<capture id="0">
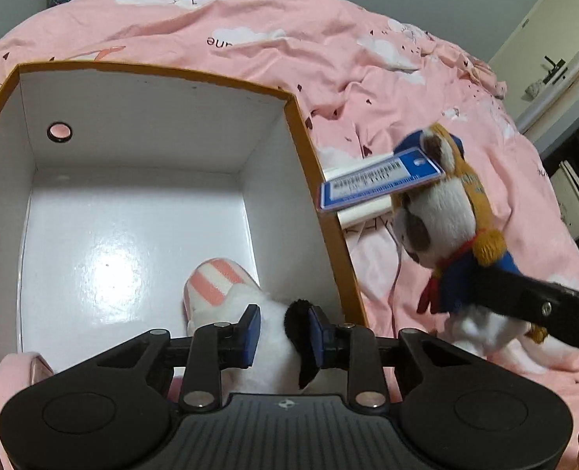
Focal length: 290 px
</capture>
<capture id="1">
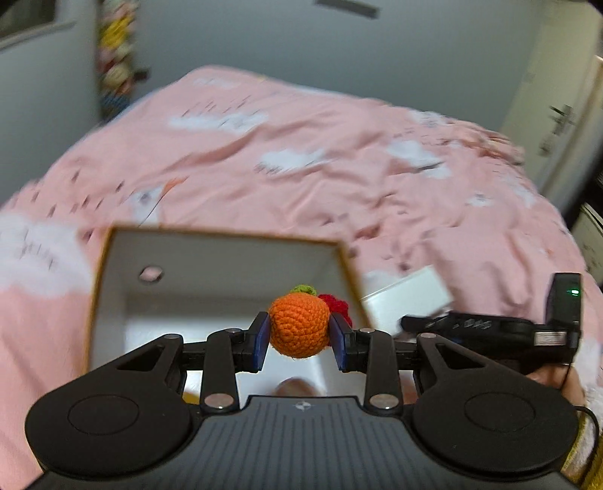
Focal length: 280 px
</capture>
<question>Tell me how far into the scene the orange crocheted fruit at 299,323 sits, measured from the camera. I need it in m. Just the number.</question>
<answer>0.127</answer>
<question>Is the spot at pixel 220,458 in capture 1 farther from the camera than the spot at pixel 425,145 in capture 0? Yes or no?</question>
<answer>no</answer>
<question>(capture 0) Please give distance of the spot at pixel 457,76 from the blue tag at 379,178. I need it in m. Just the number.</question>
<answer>1.053</answer>
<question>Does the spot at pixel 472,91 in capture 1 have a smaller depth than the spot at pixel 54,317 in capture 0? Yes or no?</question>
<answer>no</answer>
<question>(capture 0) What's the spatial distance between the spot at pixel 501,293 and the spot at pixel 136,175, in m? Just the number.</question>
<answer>0.284</answer>
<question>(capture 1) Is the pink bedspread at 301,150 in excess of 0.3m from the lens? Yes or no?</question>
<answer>yes</answer>
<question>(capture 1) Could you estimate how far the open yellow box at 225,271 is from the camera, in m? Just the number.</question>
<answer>0.248</answer>
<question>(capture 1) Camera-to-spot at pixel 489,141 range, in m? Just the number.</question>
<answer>0.911</answer>
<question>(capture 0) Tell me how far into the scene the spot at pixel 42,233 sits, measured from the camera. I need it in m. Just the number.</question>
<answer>0.180</answer>
